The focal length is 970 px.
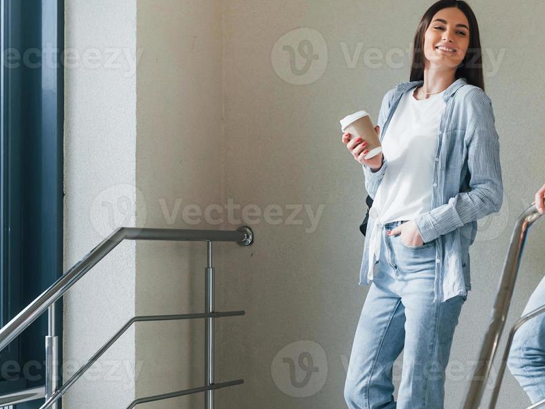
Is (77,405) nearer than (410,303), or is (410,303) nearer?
(410,303)

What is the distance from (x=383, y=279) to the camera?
2.65 m

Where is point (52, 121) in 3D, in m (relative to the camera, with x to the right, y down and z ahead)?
(-0.70, -0.27, 3.18)

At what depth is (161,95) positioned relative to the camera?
323cm

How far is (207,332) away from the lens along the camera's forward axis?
3405 mm

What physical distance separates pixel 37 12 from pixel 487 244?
165 cm

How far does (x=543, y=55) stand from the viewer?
10.3 ft

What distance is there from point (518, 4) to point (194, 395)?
5.70ft

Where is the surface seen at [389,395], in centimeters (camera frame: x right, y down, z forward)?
(32, 53, 267)

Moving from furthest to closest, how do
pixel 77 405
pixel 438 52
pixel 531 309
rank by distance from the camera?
1. pixel 77 405
2. pixel 438 52
3. pixel 531 309

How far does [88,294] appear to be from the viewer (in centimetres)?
315

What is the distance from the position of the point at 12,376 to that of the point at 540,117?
1.90 metres

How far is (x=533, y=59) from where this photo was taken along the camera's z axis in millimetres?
3156

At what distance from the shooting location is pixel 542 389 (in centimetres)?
217

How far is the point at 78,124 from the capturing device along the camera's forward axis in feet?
10.5

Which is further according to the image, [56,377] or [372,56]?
[372,56]

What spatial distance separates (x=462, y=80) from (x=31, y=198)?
57.4 inches

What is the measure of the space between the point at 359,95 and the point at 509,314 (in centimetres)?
91

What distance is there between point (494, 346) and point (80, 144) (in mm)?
1953

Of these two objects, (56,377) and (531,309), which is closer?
(531,309)

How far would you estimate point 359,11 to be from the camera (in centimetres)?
341

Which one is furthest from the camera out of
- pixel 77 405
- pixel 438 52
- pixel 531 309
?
pixel 77 405

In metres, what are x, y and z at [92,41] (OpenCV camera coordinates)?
(-0.57, -0.52, 3.18)
